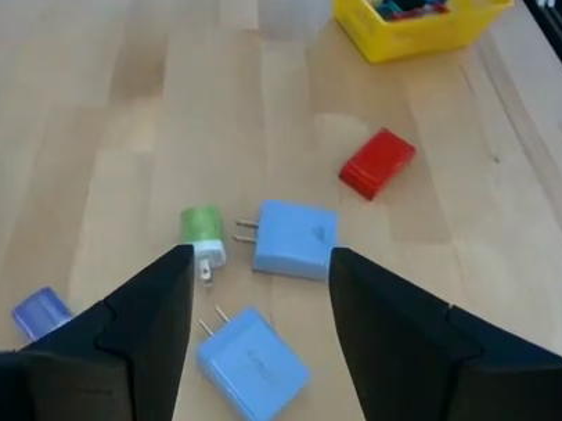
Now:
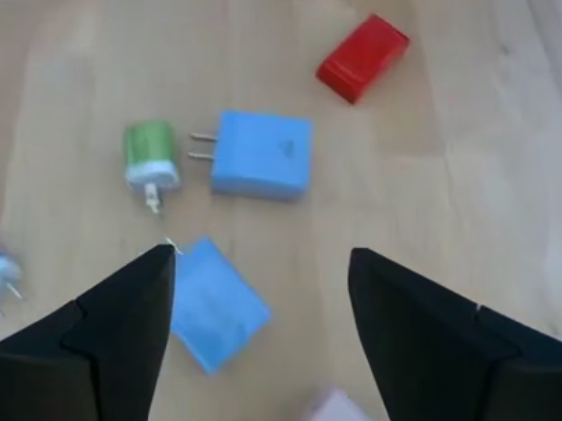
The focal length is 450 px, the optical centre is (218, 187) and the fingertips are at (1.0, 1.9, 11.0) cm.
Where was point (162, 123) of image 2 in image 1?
[213, 209]
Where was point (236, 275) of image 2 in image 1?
[278, 339]
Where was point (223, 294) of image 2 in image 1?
[268, 356]
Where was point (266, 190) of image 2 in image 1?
[300, 268]
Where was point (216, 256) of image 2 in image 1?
[261, 324]
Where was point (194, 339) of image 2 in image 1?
[244, 396]
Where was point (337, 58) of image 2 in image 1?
[355, 163]
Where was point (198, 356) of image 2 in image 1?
[247, 413]
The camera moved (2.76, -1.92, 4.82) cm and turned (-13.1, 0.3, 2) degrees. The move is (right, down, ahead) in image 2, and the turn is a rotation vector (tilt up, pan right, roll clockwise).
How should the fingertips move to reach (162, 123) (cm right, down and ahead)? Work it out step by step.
Match in image 1: (213, 209)
Lens distortion: small
Corrected for the turn = (213, 209) rotated by (13.1, -0.3, -2) degrees = (210, 105)
Shift in x = 210 − 162 = 48 px
Pixels from centre = 210 − 218 = -8 px
Depth = (focal length × move right − pixels from centre × move ahead) / shift = (450 × 2.76 − (-8) × 4.82) / 48 = (1242 − (-38.56)) / 48 = 1280.56 / 48 = 26.7 cm
Right of the camera = (x − centre x) × depth / focal length = (162 − 218) × 26.7 / 450 = -3.3 cm
Down from the camera = (y − centre y) × depth / focal length = (123 − 187) × 26.7 / 450 = -3.8 cm
From the fingertips = (right, down, depth) − fingertips = (-3.3, -3.8, 26.7) − (1.0, 1.9, 11.0) = (-4.3, -5.7, 15.7) cm
Would the fingertips close on that exact spot? no
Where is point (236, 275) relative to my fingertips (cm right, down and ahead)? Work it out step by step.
Match in image 1: (278, 339)
Lens distortion: small
Corrected for the turn = (278, 339) rotated by (13.1, -0.3, -2) degrees = (276, 229)
Shift in y = 229 − 275 = -46 px
Pixels from centre = 229 − 187 = 42 px
Depth = (focal length × move down − pixels from centre × move ahead) / shift = (450 × (-1.92) − 42 × 4.82) / (-46) = (-864 − 202.44) / (-46) = -1066.44 / (-46) = 23.2 cm
Right of the camera = (x − centre x) × depth / focal length = (236 − 218) × 23.2 / 450 = 0.9 cm
Down from the camera = (y − centre y) × depth / focal length = (275 − 187) × 23.2 / 450 = 4.5 cm
From the fingertips = (right, down, depth) − fingertips = (0.9, 4.5, 23.2) − (1.0, 1.9, 11.0) = (-0.1, 2.6, 12.2) cm
Would the fingertips close on that exact spot? no
